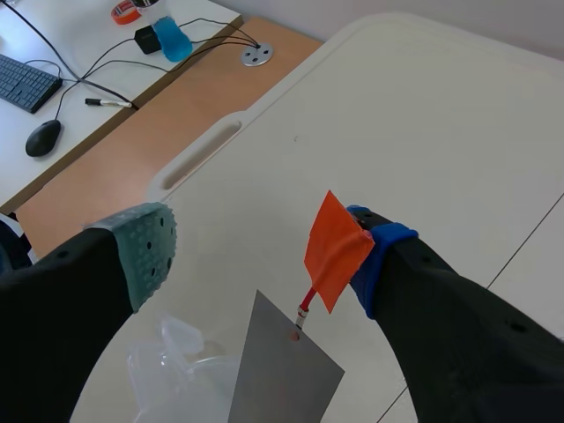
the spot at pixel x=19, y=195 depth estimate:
71.8 centimetres.
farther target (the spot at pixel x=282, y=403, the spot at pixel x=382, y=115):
The spot at pixel x=382, y=115.
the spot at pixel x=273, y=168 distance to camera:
32.3 centimetres.
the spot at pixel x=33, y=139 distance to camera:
75.1 centimetres.
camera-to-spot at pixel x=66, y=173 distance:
72.3 centimetres.
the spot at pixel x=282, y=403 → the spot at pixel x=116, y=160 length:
69.1 centimetres.
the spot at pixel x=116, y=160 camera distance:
70.5 centimetres.
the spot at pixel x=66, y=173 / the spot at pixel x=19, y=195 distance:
10.8 centimetres.
